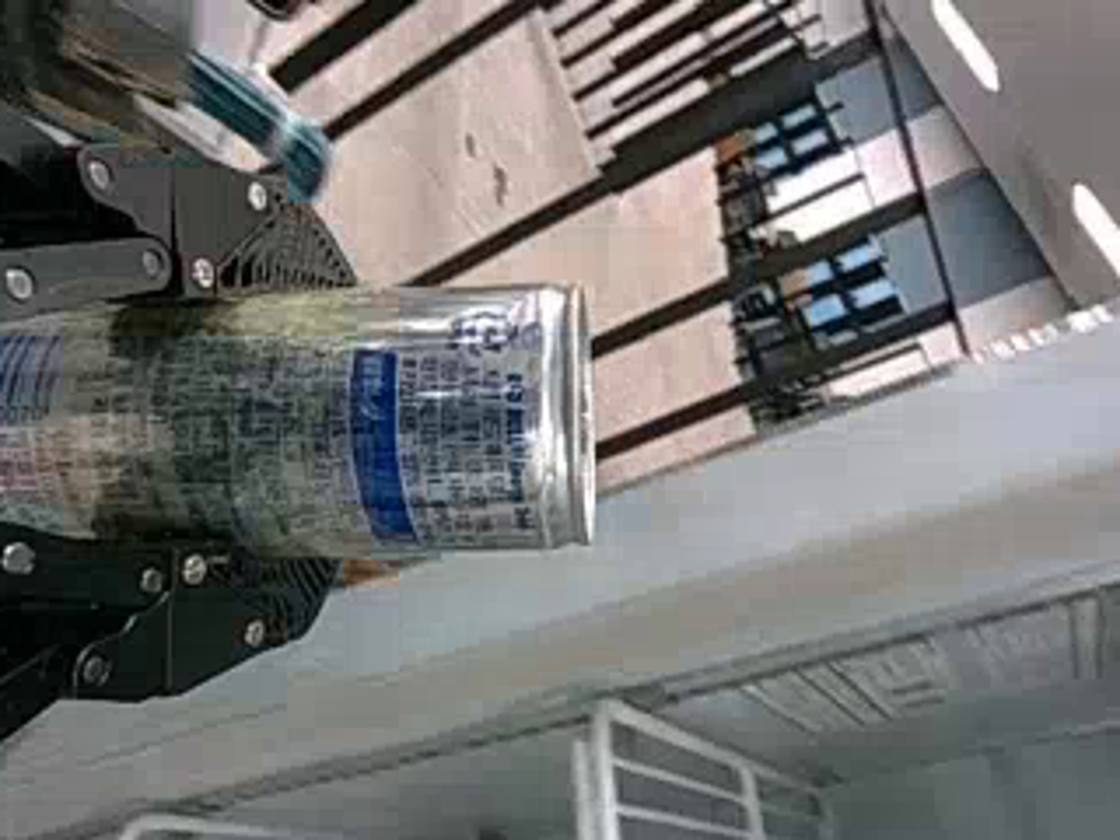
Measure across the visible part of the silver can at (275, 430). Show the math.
Actual size: about 5.0 cm
Edge pixels: (273, 300), (278, 555)
Size in pixels = sqrt((278 - 273)^2 + (555 - 300)^2) = 255 px
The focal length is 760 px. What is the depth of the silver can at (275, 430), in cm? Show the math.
Depth = focal length * actual size / size in pixels = 760 * 5.0 / 255 = 14.9 cm
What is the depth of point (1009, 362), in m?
0.212
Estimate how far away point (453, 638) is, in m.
0.272
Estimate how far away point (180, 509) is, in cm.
14.2
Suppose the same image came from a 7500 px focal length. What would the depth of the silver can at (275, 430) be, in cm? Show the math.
Depth = focal length * actual size / size in pixels = 7500 * 5.0 / 255 = 147.1 cm
